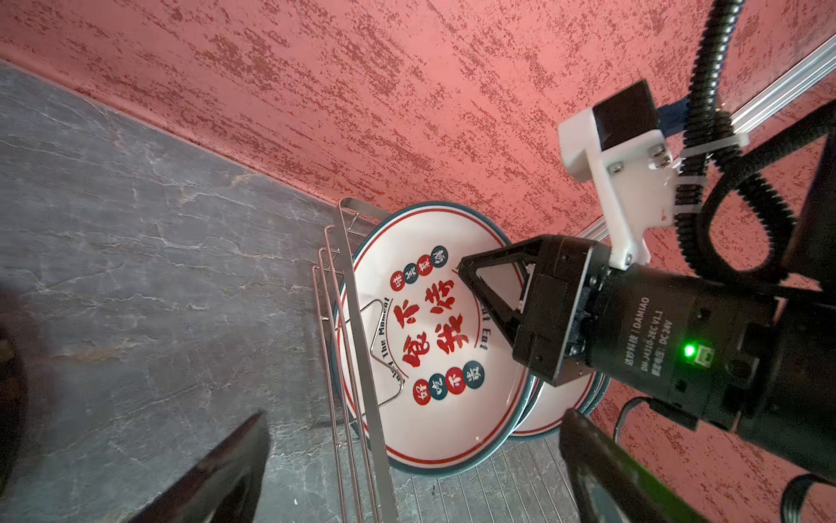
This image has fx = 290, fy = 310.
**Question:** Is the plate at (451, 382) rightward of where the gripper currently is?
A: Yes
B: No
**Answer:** A

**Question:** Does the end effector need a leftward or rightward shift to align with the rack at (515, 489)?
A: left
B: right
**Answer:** B

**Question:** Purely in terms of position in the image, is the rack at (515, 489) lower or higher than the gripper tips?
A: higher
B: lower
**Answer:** B

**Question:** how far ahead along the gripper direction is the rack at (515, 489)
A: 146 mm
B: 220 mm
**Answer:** A

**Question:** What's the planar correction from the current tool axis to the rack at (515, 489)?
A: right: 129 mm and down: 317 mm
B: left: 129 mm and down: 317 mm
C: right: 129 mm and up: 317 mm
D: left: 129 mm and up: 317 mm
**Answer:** A

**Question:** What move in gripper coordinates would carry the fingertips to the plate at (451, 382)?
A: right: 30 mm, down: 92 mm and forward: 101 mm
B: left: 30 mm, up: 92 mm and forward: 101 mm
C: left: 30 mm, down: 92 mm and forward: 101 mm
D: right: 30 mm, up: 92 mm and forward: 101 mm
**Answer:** A

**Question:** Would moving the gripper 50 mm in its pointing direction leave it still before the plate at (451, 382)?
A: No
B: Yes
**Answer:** B

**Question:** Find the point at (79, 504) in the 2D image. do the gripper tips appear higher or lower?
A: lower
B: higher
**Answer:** B

